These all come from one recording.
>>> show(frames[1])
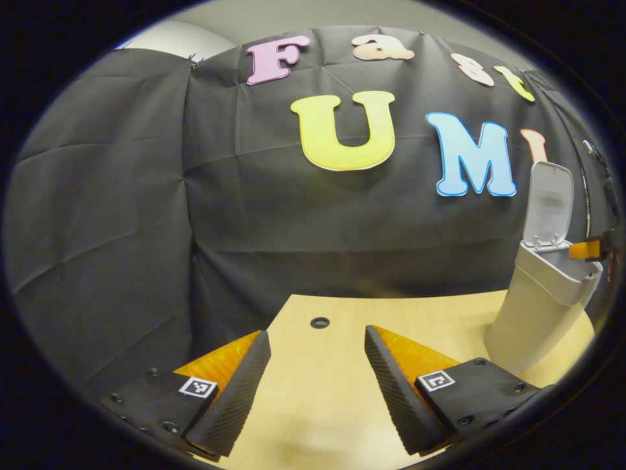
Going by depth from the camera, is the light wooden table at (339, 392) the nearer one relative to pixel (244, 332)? Yes.
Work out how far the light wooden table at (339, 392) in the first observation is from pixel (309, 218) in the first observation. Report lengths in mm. 734
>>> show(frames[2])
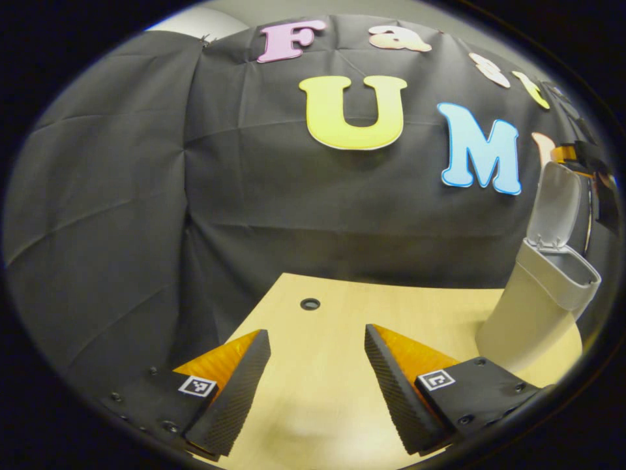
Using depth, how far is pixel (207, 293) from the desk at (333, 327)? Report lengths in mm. 1052
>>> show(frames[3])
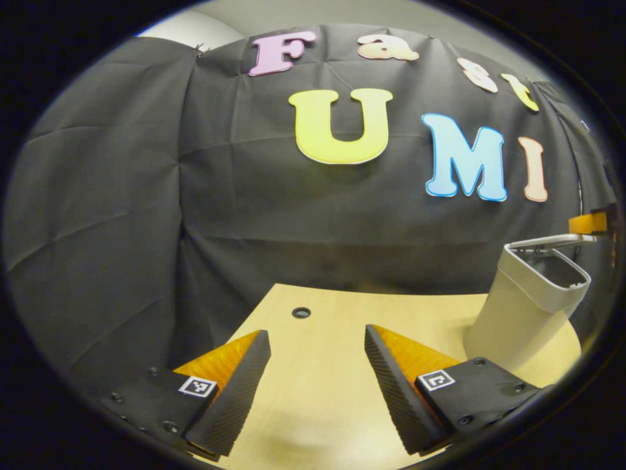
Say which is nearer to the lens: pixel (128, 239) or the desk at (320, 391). desk at (320, 391)
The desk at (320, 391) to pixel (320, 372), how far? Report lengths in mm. 71
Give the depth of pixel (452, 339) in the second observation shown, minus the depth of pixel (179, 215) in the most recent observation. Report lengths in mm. -587
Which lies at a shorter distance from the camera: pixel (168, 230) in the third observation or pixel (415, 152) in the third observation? pixel (415, 152) in the third observation
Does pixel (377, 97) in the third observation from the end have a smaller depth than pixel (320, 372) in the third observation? No.
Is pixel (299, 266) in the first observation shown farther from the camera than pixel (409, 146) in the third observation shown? Yes.
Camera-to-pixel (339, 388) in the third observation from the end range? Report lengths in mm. 404
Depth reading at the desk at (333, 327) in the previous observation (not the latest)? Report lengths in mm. 599
